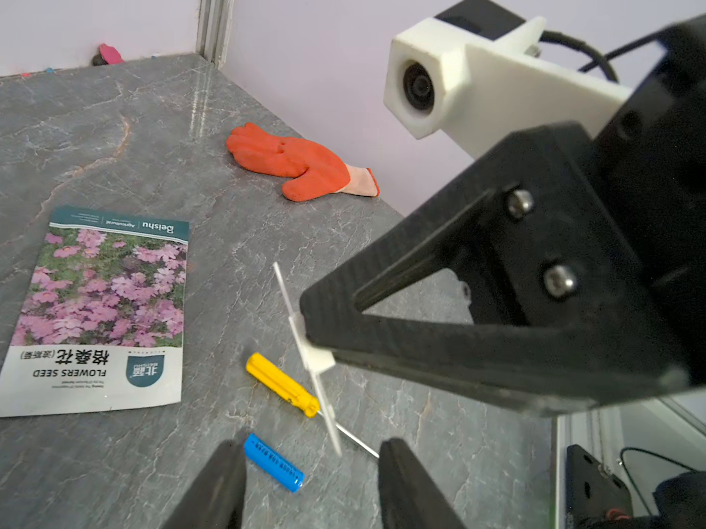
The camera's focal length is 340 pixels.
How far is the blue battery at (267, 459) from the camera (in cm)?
23.1
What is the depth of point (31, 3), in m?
0.386
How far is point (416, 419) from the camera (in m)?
0.319
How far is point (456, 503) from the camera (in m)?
0.286
